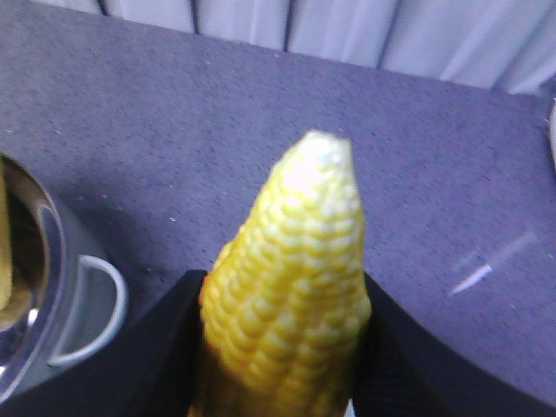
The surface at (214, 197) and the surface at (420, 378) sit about 41.1 cm from each other.
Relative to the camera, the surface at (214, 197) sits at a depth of 46.9 cm.
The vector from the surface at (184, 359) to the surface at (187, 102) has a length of 47.6 cm.
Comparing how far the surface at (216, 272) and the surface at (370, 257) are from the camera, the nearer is the surface at (216, 272).
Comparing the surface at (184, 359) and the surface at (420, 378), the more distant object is the surface at (184, 359).
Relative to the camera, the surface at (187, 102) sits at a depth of 53.3 cm.
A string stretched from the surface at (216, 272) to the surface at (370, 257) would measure 36.7 cm.
